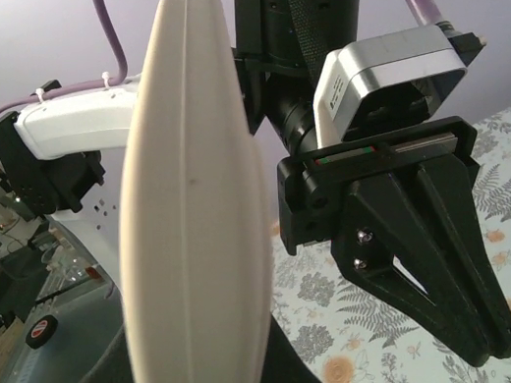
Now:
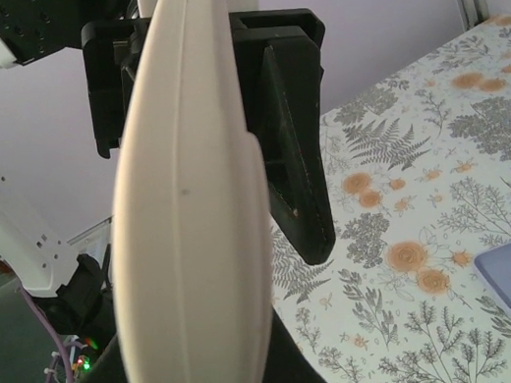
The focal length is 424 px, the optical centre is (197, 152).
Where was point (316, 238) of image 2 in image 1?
moved
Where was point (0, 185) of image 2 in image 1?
[114, 212]
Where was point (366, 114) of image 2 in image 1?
hidden
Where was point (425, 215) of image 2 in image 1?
out of view
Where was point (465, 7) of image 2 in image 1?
out of view
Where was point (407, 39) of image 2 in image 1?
out of view
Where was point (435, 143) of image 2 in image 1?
out of view
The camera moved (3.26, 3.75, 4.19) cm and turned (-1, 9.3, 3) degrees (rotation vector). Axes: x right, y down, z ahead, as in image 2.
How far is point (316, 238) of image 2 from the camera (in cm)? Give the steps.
Same point in image 1: it moved, so can't triangulate
Depth by eye ≈ 13.3 cm
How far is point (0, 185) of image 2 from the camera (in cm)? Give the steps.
Same point in image 1: (114, 212)
Lens distortion: small
Corrected for the turn = (114, 212) rotated by (1, -9.3, -3) degrees = (43, 213)
Shift in x = 43 - 0 = 43 px
Pixels from centre = 43 - 197 = -154 px
Depth = (focal length * move right - pixels from centre * move ahead) / shift = (424 * 3.26 - (-154) * 4.19) / 43 = (1382.24 - (-645.26)) / 43 = 2027.5 / 43 = 47.2 cm
